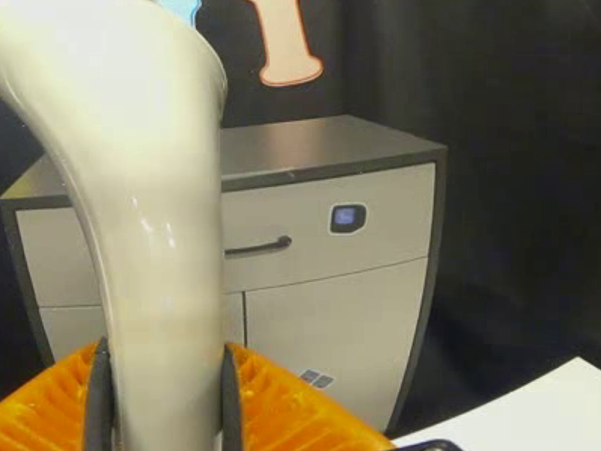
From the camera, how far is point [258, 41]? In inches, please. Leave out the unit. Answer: 41.1
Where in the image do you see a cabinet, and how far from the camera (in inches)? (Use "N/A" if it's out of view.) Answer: [330, 236], 23.4 inches
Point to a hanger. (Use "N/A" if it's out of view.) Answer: N/A
